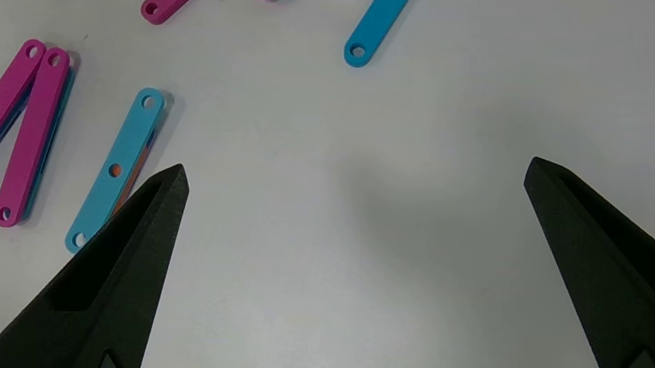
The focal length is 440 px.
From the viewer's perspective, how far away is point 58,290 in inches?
3.12

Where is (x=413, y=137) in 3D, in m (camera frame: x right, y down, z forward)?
(0.053, -0.029, 0.274)

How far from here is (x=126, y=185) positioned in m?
0.289

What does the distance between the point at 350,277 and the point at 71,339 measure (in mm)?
205

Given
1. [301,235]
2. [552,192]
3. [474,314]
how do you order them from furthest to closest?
[301,235] → [474,314] → [552,192]

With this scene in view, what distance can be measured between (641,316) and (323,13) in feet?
0.872

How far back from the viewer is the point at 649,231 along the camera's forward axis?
246 millimetres

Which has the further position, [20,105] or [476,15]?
[20,105]

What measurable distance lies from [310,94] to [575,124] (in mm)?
161

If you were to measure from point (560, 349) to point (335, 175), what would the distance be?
0.160 metres

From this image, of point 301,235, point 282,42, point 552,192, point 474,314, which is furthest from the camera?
point 282,42

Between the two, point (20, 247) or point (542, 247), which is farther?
point (20, 247)

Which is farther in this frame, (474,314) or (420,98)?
(420,98)

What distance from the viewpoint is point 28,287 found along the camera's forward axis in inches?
11.62

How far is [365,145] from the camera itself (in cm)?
27.7

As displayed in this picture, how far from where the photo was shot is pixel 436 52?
0.925 feet

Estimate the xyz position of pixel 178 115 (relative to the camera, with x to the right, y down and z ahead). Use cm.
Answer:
(-10.1, -4.6, 30.0)

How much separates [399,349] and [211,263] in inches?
4.95

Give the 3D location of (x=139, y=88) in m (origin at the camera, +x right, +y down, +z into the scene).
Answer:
(-0.131, -0.066, 0.308)

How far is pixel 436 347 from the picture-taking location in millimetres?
250

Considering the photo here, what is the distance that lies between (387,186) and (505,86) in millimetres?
95

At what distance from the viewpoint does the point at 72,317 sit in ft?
0.243

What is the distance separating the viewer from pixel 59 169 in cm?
30.7
